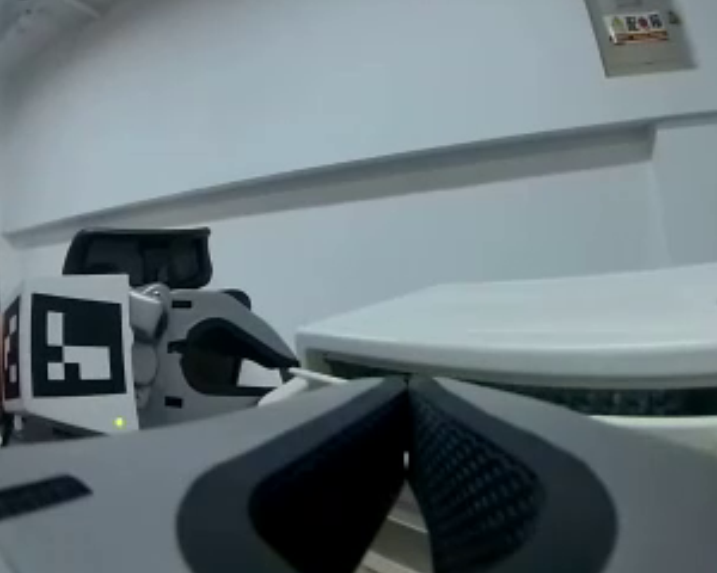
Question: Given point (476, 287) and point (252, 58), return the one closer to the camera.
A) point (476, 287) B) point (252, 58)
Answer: A) point (476, 287)

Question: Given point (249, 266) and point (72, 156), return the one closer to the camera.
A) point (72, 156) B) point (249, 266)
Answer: B) point (249, 266)

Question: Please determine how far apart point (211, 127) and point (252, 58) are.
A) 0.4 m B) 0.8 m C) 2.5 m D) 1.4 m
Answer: A) 0.4 m

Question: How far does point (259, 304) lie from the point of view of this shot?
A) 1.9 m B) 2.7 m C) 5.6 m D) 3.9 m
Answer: A) 1.9 m

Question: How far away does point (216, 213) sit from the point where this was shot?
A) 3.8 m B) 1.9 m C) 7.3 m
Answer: B) 1.9 m

